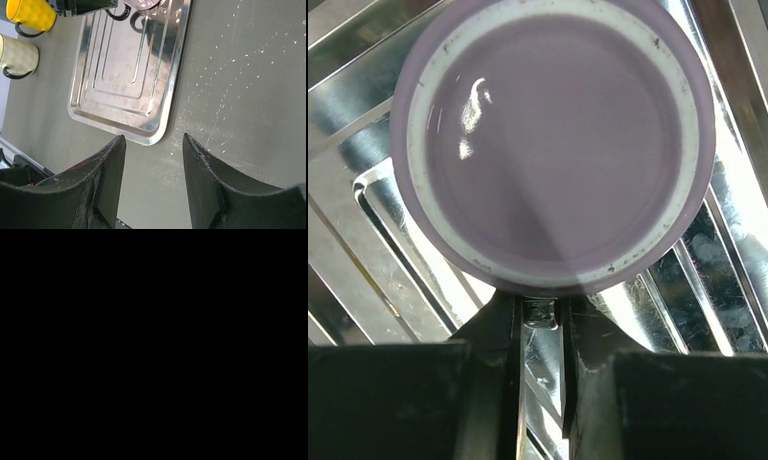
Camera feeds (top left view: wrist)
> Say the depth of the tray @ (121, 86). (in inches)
15.1 in
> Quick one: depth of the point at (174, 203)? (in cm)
30.2 cm
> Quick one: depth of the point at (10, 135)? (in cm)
67.3 cm
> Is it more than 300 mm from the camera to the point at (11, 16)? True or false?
true
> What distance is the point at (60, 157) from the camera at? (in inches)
19.3 in
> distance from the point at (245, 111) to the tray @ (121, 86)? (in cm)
21.5 cm
